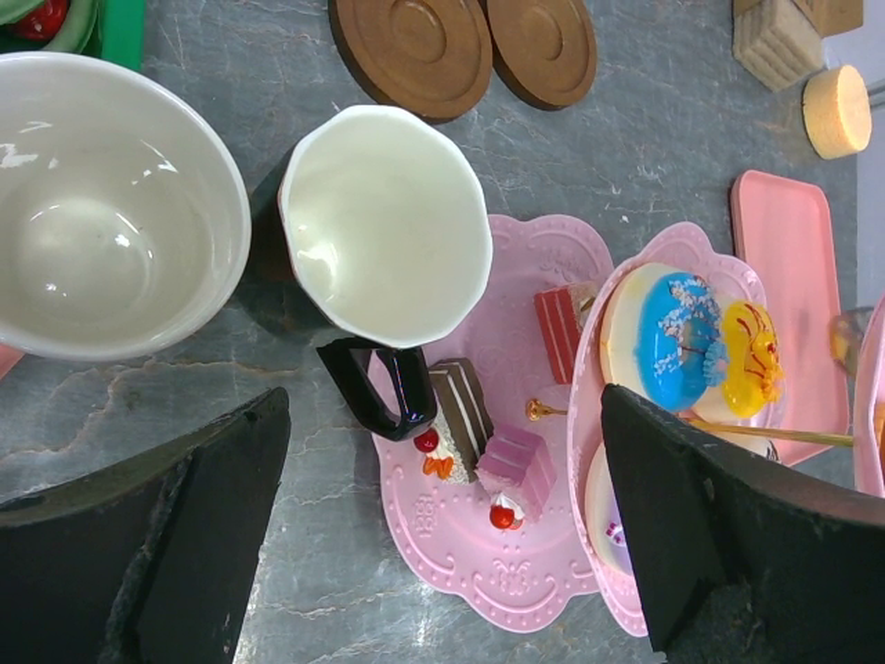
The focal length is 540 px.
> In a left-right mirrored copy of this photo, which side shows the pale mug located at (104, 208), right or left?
right
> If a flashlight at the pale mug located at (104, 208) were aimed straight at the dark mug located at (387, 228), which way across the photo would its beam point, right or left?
right
